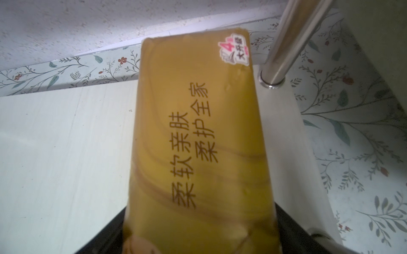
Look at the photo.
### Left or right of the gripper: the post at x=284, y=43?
right

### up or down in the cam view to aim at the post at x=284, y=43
up

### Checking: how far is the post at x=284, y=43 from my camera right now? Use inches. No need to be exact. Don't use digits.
five inches

